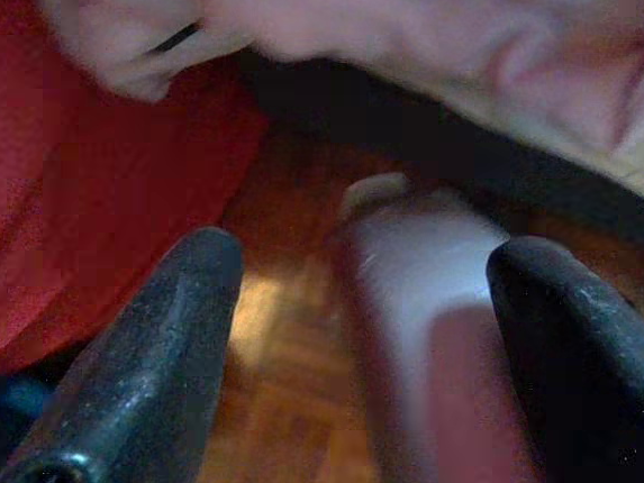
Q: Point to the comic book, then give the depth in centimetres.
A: I'd need a view that shows the comic book, and this one doesn't.
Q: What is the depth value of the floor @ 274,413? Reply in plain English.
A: Somewhere near 54.9 centimetres.
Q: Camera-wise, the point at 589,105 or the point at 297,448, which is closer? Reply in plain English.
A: The point at 589,105 is nearer the lens.
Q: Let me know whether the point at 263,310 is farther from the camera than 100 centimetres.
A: nope
